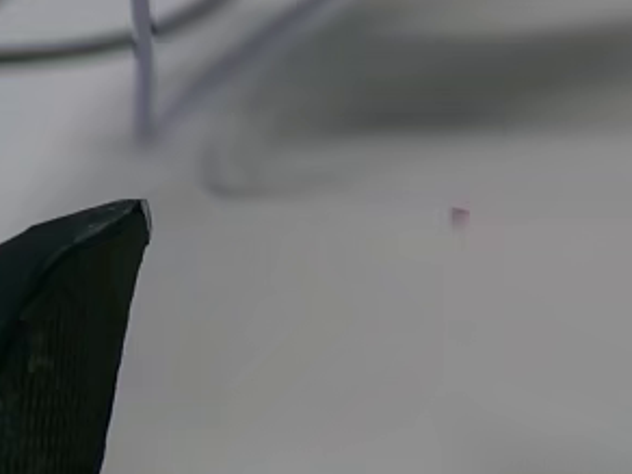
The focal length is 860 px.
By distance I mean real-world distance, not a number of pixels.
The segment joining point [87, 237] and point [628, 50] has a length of 18.6 cm.
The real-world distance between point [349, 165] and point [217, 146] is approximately 6.7 cm.
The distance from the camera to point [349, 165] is 26.6 cm.
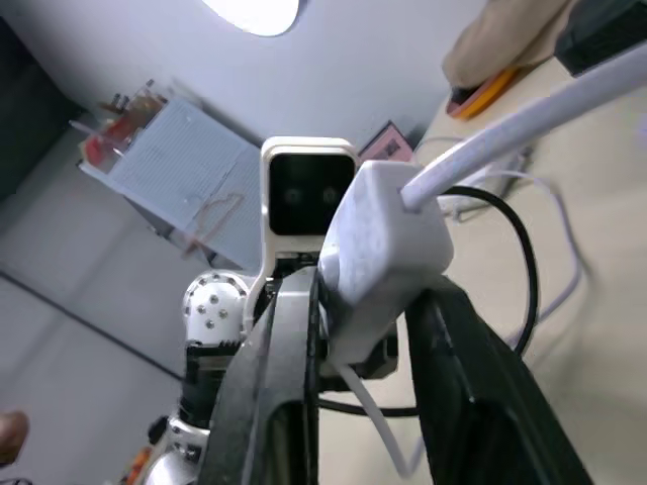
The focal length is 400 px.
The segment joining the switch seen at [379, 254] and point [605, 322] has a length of 22.2 cm.
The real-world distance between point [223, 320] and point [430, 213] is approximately 23.8 cm.
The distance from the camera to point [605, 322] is 22.7 cm.
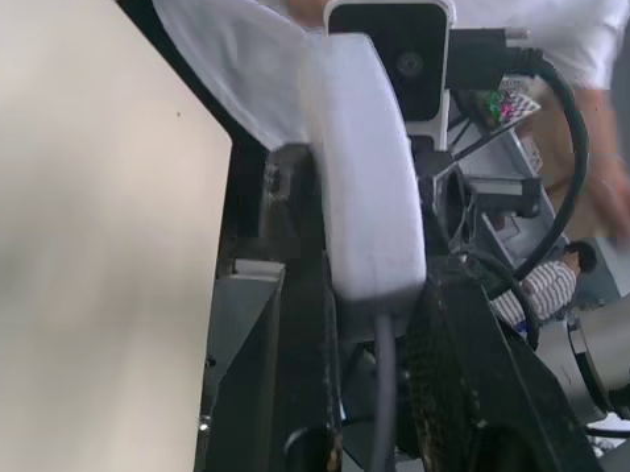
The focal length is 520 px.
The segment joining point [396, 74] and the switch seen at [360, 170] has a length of 11.5 cm.
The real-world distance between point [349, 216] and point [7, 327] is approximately 22.9 cm.
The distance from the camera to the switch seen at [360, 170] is 7.8 cm.
